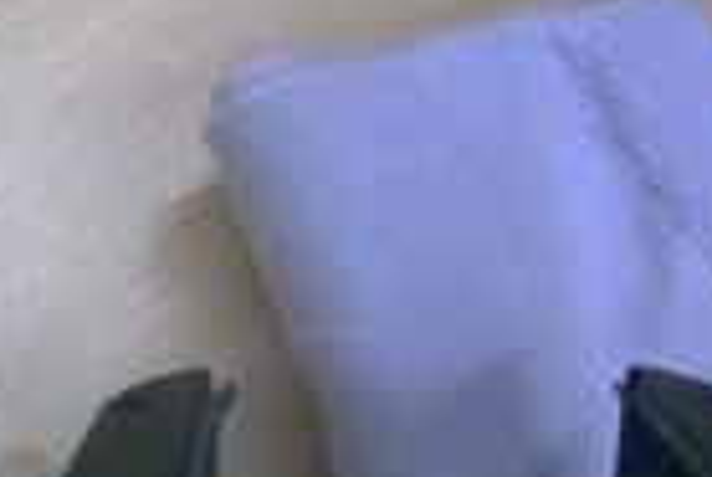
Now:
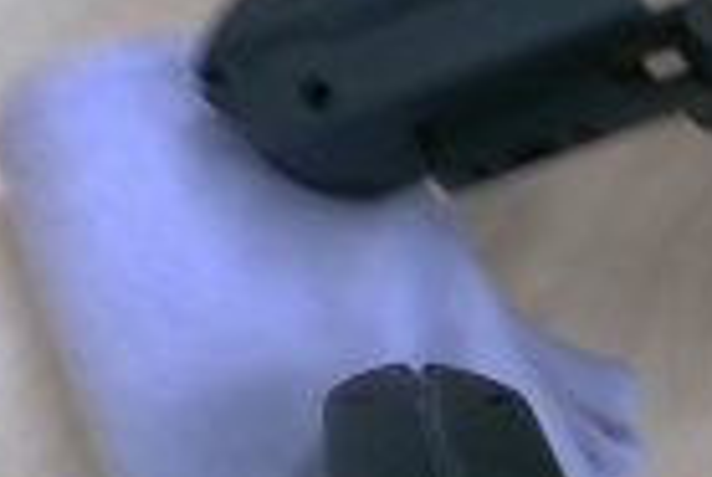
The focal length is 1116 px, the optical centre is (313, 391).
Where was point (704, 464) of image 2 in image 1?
out of view
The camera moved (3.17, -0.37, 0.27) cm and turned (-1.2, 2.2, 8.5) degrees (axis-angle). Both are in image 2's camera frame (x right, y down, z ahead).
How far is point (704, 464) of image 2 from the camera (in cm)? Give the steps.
Same point in image 1: out of view, so can't triangulate
Depth ≈ 16.0 cm
